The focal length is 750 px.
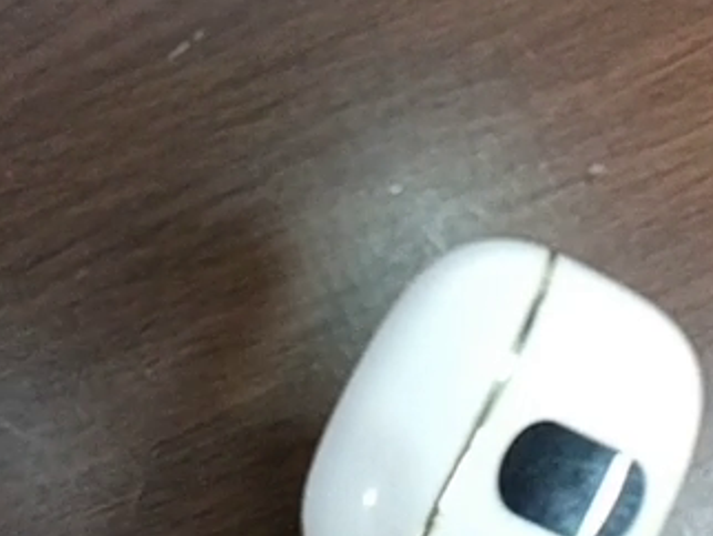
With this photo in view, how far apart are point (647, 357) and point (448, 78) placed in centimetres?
5.6

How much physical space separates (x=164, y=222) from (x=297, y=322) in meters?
0.026

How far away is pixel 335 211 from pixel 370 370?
32 mm

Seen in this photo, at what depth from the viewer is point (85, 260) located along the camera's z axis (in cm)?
11.1

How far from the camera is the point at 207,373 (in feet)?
0.354

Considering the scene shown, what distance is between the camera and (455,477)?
0.080 meters

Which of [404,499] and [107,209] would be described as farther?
[107,209]

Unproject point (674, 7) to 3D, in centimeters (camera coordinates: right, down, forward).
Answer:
(5.6, -4.6, 11.9)

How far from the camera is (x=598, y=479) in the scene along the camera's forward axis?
0.080m

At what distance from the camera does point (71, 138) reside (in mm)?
114

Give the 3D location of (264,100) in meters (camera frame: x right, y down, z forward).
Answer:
(-0.015, -0.026, 0.115)

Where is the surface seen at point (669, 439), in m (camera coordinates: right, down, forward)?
(0.038, 0.021, 0.084)

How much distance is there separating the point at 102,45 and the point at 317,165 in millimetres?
43

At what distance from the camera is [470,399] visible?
0.081 metres

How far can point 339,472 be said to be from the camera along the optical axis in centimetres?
8.5

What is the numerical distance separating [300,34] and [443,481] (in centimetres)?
7.5

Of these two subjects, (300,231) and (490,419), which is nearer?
(490,419)

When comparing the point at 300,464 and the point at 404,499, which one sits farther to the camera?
the point at 300,464

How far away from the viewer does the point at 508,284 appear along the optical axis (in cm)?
8.6

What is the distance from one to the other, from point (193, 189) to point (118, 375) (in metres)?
0.031

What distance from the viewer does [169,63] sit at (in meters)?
0.116
